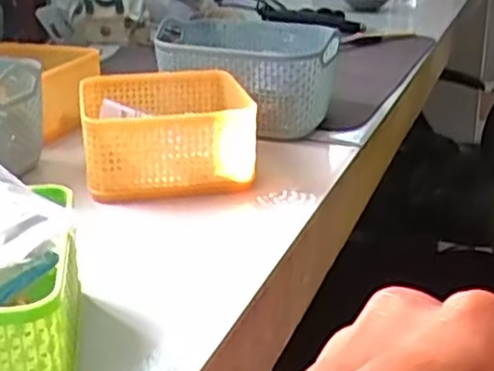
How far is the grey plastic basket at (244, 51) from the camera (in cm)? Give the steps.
Endpoints: (155, 59), (336, 75)
Physical size ≈ 17.5 cm
Apparent size = sqrt((336 - 155)^2 + (75 - 59)^2) = 182 px
Focal length ≈ 720 px
Depth = focal length * physical size / apparent size = 720 * 17.5 / 182 = 69.2 cm
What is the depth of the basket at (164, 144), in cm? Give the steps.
Endpoints: (83, 136), (257, 136)
Physical size ≈ 14.3 cm
Apparent size = 257 - 83 = 174 px
Depth = focal length * physical size / apparent size = 720 * 14.3 / 174 = 59.2 cm
